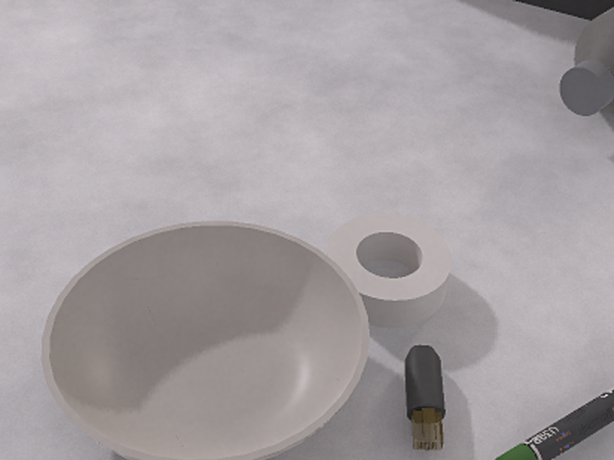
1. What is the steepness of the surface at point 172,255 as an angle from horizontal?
58°.
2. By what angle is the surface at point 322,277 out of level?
64°.
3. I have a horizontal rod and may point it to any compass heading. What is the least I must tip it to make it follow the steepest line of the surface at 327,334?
44°.
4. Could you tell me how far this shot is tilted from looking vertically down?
48°.
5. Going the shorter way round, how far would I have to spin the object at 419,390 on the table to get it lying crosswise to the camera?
87°.
